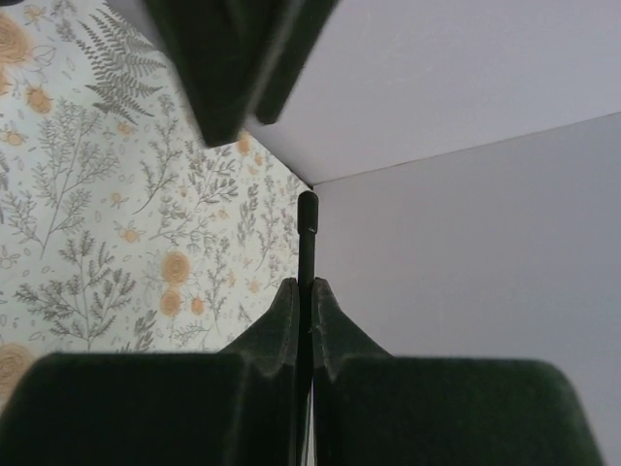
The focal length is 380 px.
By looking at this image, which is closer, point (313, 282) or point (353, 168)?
point (313, 282)

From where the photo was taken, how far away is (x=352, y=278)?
2.013ft

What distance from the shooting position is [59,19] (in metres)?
0.367

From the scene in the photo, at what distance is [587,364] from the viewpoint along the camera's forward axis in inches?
16.24

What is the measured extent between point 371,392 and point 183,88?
11.4cm

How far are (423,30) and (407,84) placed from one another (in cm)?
7.9

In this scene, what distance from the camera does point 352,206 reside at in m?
0.670

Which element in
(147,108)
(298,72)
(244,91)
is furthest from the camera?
(147,108)

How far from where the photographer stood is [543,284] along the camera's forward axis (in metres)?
0.464

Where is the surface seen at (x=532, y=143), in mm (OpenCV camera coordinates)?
(314, -133, 536)

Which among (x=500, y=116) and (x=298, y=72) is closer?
(x=298, y=72)

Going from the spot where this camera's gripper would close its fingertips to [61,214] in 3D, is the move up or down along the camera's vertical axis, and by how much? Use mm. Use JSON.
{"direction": "up", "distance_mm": 41}

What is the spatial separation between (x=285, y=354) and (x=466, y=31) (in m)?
0.457

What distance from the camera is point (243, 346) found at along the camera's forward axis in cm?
8.1

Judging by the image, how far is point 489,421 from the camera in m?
0.030

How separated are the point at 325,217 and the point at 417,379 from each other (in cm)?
66.2

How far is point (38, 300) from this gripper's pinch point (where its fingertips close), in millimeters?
293

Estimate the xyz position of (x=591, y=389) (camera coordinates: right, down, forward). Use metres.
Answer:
(0.300, 0.163, 0.403)

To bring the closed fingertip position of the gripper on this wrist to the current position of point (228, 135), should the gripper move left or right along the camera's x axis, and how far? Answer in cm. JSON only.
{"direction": "left", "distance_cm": 2.5}

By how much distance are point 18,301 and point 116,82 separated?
24.5 cm

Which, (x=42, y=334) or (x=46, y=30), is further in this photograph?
(x=46, y=30)

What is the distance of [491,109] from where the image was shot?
51.0cm

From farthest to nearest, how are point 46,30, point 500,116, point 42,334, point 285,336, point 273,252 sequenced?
1. point 273,252
2. point 500,116
3. point 46,30
4. point 42,334
5. point 285,336

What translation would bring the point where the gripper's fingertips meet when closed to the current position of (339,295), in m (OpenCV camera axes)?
(0.047, 0.075, 0.468)

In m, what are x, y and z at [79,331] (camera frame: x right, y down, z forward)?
(-0.214, 0.087, 0.348)

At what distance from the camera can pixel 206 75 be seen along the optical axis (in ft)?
0.381

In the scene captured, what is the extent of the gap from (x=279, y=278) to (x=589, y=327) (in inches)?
16.10
